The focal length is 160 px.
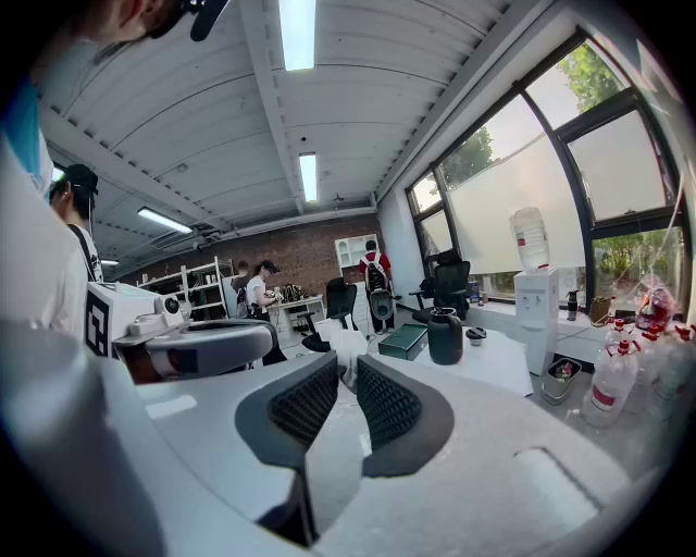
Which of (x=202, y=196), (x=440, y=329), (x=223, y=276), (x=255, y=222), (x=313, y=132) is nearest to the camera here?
(x=440, y=329)

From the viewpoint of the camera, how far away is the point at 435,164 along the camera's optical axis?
2122mm

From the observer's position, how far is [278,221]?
3.319 m

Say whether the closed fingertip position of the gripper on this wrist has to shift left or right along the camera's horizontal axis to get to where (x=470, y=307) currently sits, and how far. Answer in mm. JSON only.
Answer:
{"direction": "right", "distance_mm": 1552}

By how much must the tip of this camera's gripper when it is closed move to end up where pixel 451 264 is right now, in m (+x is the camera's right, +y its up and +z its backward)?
(1.292, 0.146, -1.732)

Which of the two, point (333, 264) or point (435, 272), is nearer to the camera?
point (435, 272)

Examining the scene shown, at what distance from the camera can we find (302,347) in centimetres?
255.0

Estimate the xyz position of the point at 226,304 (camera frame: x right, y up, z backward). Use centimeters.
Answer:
(-249.5, -65.4, -292.4)

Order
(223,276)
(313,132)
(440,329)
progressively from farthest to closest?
1. (223,276)
2. (313,132)
3. (440,329)

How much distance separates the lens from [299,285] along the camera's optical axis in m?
3.656

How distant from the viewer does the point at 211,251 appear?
333.4 centimetres

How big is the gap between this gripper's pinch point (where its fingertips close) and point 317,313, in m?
3.437

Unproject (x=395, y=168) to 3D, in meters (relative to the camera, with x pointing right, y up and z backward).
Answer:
(0.837, 1.840, -2.565)

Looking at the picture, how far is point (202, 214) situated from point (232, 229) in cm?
100.2

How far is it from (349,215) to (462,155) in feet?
8.735

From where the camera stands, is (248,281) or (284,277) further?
(284,277)

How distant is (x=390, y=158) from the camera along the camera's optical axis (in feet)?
7.812

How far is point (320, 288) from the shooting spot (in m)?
3.716

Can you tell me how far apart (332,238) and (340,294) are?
2063 millimetres

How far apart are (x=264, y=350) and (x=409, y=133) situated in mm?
2789

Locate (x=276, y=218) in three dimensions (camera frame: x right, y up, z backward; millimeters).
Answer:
(-1691, 1294, -3645)

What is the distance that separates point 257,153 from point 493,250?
3.208 metres

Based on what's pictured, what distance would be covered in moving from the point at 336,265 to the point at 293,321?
1587 mm

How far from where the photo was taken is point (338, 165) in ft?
7.819

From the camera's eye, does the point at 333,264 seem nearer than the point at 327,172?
No

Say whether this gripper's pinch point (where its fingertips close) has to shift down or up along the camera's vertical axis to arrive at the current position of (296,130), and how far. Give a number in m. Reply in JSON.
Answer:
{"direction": "up", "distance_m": 1.703}

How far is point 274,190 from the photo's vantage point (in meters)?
2.657
